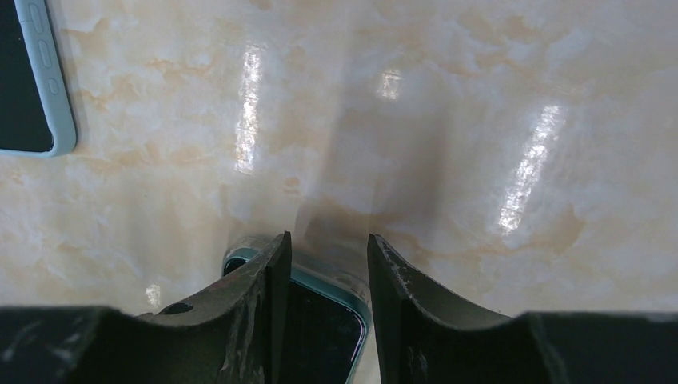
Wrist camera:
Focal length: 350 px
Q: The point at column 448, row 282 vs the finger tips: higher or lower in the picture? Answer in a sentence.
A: The point at column 448, row 282 is lower in the picture.
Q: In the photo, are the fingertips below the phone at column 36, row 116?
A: Yes.
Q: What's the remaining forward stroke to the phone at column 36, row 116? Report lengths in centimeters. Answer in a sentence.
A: Counting only the direction the gripper points, the phone at column 36, row 116 is ahead of the jaw tips by 5.3 cm.
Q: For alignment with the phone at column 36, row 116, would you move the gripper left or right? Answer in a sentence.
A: The side of the gripper that the phone at column 36, row 116 is on is the left.
